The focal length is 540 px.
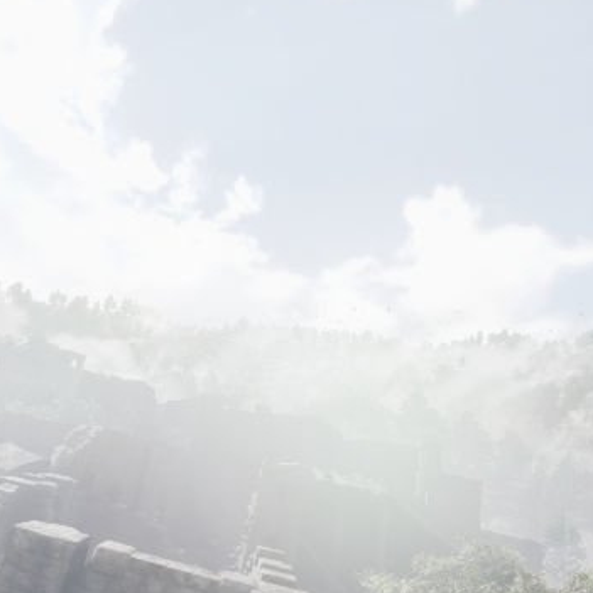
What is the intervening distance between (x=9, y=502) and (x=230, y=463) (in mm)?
28147

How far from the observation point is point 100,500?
2756 centimetres

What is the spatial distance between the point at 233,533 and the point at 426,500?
15.2 metres

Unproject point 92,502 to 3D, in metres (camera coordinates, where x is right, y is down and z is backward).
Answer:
(-11.00, 11.13, -27.49)

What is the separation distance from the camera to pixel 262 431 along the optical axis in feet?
148

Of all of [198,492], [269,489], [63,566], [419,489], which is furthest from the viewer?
[419,489]

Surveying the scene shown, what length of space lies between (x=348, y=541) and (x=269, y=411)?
16267mm

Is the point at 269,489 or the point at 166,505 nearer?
the point at 269,489

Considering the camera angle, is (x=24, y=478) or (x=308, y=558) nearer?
(x=24, y=478)

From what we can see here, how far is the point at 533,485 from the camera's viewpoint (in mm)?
77606

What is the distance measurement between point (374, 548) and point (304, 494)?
211 inches

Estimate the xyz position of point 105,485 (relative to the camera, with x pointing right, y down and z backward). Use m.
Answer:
(-11.31, 11.26, -30.37)

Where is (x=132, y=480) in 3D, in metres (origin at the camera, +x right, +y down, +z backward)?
(-10.77, 12.13, -33.79)

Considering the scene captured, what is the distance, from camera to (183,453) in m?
42.1

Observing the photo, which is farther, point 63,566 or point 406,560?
point 406,560

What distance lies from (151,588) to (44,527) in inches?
98.2

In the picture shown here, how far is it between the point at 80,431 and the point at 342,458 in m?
22.1

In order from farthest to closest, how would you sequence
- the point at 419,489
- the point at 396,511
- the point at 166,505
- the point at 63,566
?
the point at 419,489 > the point at 166,505 > the point at 396,511 > the point at 63,566

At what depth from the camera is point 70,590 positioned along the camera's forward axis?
9.66 meters

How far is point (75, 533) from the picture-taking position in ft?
34.9

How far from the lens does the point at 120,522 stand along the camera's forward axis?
2733cm

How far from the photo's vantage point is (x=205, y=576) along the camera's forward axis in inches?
396

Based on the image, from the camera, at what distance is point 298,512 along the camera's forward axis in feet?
94.7
